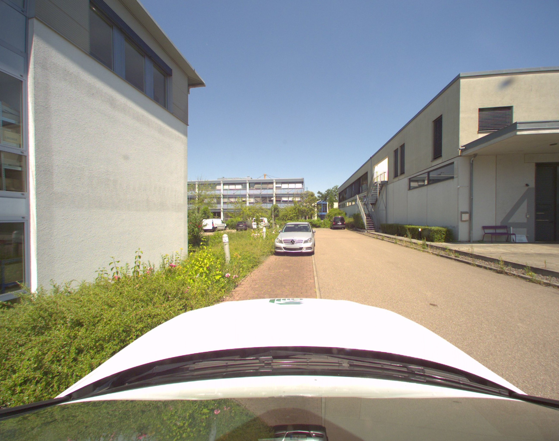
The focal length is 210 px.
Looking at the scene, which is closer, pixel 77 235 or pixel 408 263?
pixel 77 235

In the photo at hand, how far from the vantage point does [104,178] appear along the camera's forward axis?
257 inches

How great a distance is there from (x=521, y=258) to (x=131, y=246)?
43.6 feet

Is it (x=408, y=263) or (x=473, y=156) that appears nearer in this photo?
(x=408, y=263)

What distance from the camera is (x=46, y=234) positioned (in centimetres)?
509

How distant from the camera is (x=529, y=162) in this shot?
36.4 ft

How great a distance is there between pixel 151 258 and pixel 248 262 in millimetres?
4575

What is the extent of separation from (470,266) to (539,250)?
194 inches

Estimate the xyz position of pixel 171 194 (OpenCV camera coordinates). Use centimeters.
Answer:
(-506, -112, 944)

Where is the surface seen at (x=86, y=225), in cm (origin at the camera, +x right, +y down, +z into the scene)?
(-564, 17, 598)

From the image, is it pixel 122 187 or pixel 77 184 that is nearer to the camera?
pixel 77 184

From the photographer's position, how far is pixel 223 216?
47.7 m

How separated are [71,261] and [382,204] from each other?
24.7 meters

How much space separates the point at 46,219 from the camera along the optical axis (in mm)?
5092

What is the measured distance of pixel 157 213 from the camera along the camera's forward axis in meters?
8.61

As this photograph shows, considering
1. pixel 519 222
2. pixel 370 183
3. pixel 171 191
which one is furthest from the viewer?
pixel 370 183

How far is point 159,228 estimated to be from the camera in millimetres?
8732

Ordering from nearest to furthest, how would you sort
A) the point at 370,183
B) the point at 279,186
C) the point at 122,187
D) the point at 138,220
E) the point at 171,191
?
1. the point at 122,187
2. the point at 138,220
3. the point at 171,191
4. the point at 370,183
5. the point at 279,186

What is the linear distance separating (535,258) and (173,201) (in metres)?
13.9

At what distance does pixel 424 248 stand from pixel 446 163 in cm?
604

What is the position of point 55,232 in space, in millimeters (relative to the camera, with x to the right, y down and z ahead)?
(-5754, 322, 5287)

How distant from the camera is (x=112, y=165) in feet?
22.3

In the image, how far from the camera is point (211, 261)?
4395 mm
